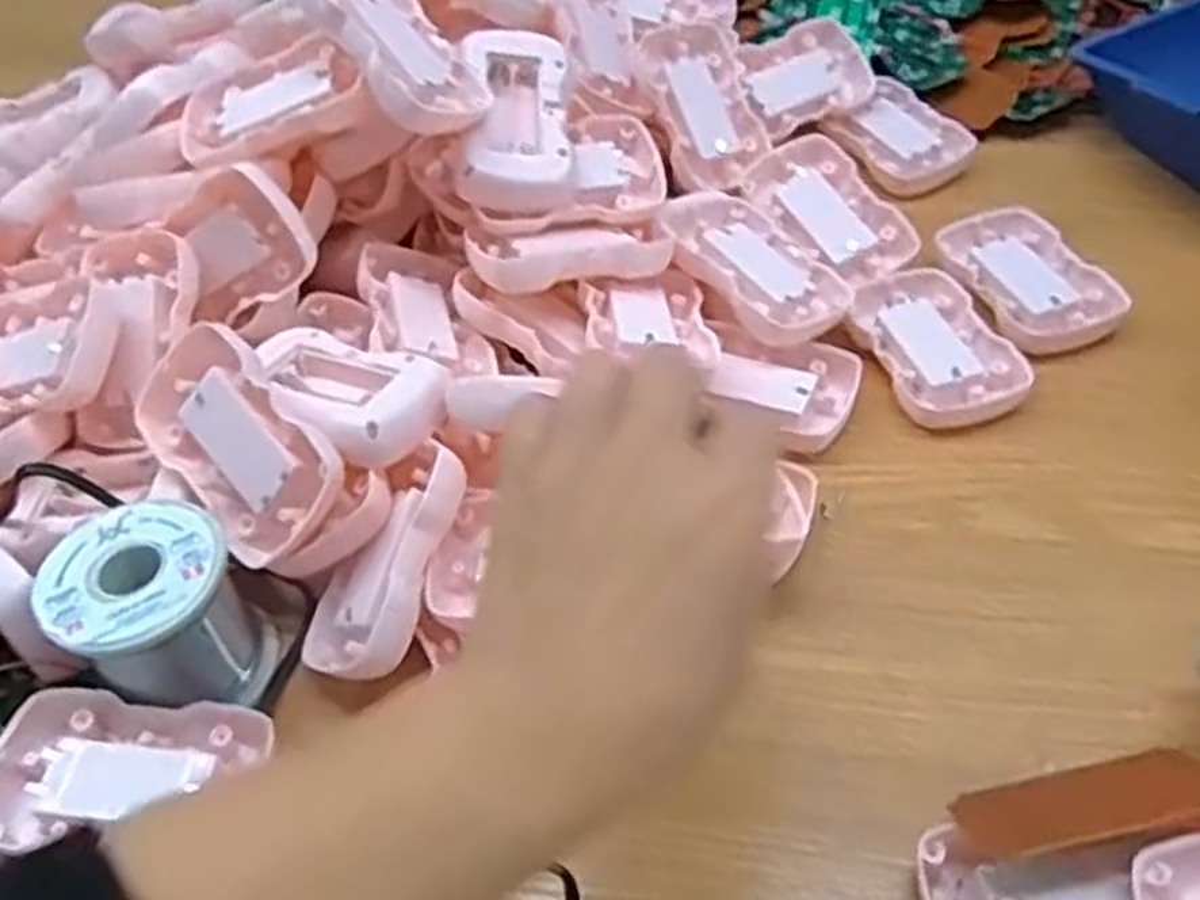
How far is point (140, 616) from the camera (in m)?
0.352
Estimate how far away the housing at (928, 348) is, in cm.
47.4
